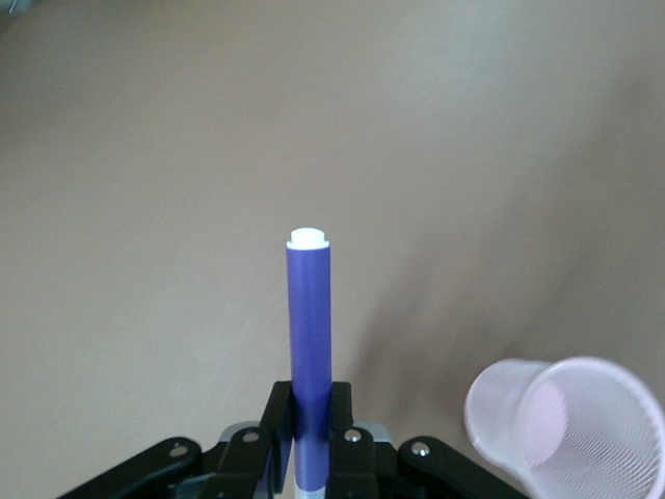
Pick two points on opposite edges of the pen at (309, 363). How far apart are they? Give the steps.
Physical size ≈ 1.4 cm
Edges: (291, 363), (330, 363)
Size in pixels = 330 − 291 = 39 px
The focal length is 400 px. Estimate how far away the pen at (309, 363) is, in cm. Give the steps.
Depth = focal length × physical size ÷ size in pixels = 400 × 1.4 ÷ 39 = 14.4 cm
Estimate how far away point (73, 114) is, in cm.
36.0
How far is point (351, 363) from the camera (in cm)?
32.3
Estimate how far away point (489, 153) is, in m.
0.365
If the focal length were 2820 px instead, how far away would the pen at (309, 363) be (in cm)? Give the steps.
Depth = focal length × physical size ÷ size in pixels = 2820 × 1.4 ÷ 39 = 101.2 cm
